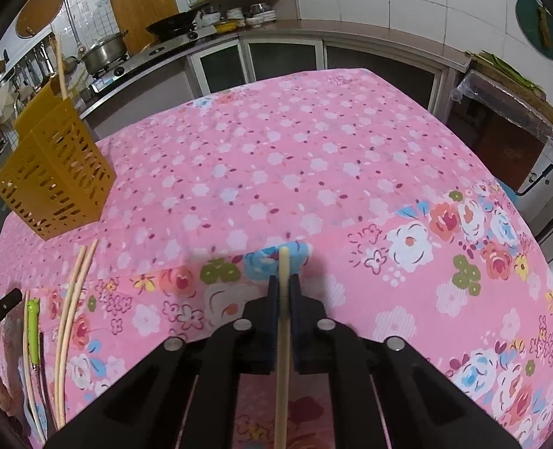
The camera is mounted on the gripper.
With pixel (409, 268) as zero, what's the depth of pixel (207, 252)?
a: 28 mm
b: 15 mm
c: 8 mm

a: 28 mm

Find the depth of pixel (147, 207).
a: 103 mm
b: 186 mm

b: 186 mm

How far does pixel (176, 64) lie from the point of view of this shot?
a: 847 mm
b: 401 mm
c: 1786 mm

a: 847 mm

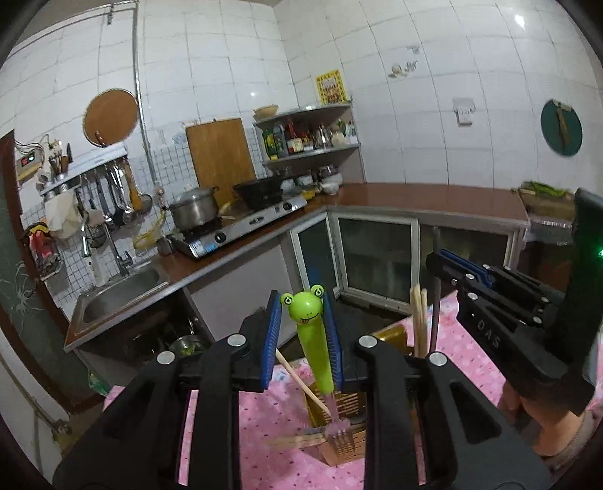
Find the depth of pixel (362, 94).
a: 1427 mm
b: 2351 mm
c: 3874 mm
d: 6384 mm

a: 1427 mm

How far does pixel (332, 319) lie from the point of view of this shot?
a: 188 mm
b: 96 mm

b: 96 mm

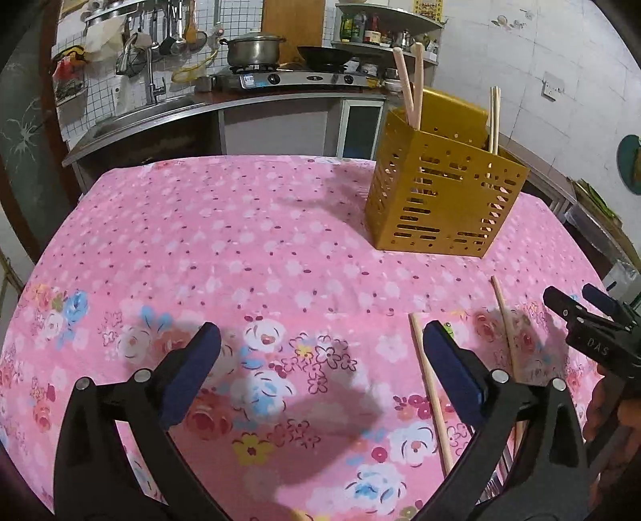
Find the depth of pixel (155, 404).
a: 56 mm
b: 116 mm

a: 56 mm

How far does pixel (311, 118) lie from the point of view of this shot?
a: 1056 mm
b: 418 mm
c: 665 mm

a: 1056 mm

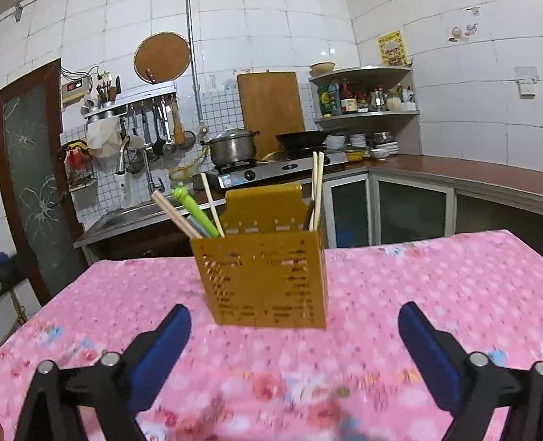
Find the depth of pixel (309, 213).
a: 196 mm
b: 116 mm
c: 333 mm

c: 333 mm

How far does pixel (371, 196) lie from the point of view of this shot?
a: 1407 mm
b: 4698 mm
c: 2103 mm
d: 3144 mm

a: 1407 mm

